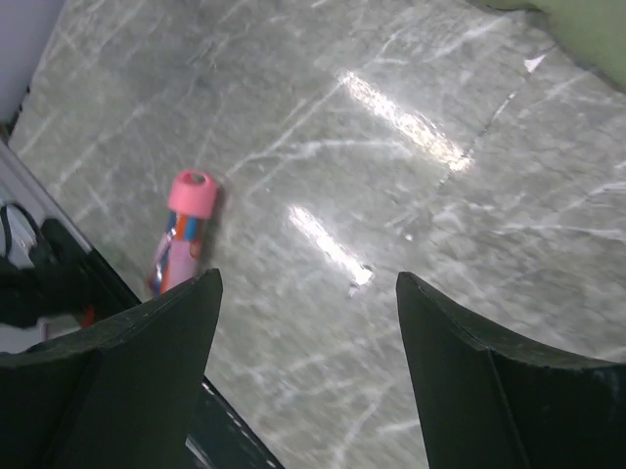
* **depth difference (pixel 274,160 farther than pixel 21,429):** 316 mm
* **lens-to-pixel 19,177 distance:** 521 mm
* **pixel 511,260 depth from viewpoint:** 295 mm
* **camera-to-pixel 394,376 distance:** 333 mm
* **camera depth of pixel 471,24:** 301 mm
